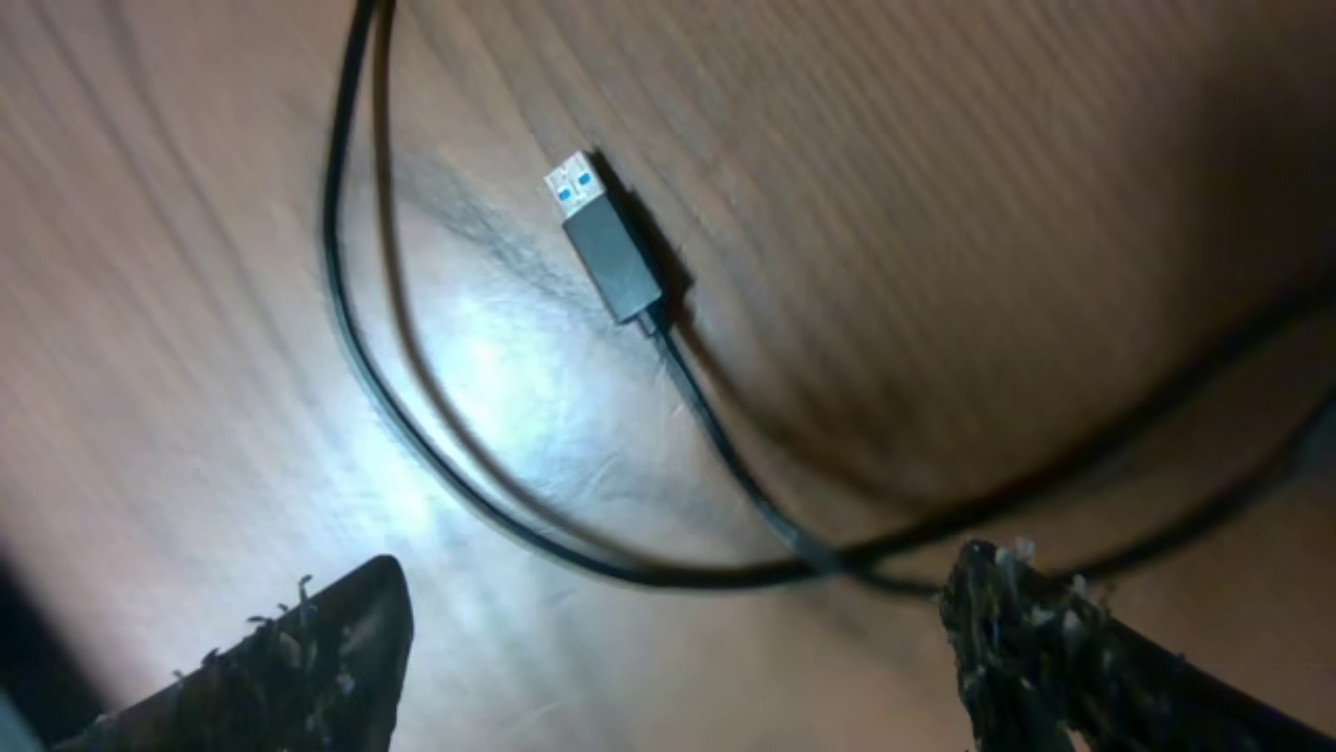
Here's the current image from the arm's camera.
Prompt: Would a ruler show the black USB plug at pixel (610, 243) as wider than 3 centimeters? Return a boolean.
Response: False

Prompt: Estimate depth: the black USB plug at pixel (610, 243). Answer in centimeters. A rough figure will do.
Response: 15 centimeters.

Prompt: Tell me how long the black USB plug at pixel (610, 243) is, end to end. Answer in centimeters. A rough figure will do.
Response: 4 centimeters.

